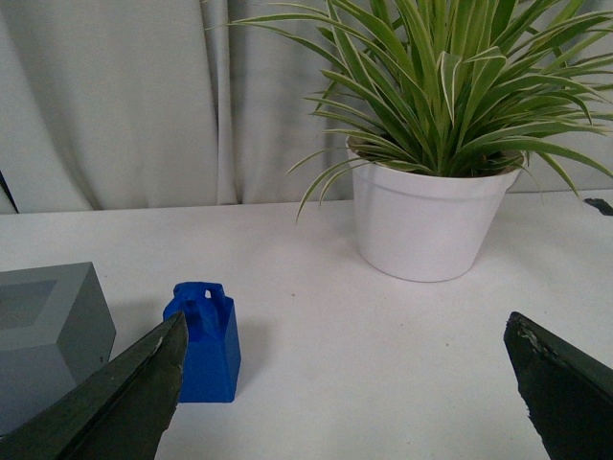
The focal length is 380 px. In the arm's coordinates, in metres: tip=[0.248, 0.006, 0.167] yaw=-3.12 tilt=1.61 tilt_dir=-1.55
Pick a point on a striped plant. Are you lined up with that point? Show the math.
Striped plant: at (431, 115)
Going straight down, the gripper lands: below the picture
Error right in the picture ≈ 0.111 m
Error up in the picture ≈ 0.301 m
Picture right, in the arm's axes = (cos(yaw), sin(yaw)) = (cos(-3.12), sin(-3.12)) = (-1.000, -0.022)
Picture up, in the arm's axes = (-sin(yaw), cos(yaw)) = (0.022, -1.000)
Move = error right × picture right + error up × picture up = 0.111 × (-1.000, -0.022) + 0.301 × (0.022, -1.000) = (-0.104, -0.303) m
Target = tip + move = (0.248, 0.006) + (-0.104, -0.303) = (0.144, -0.297) m
Distance to move = √((-0.104)² + (-0.303)²) = 0.320 m
Lined up (within 0.02 m)? 0.320 ≥ 0.02, so no
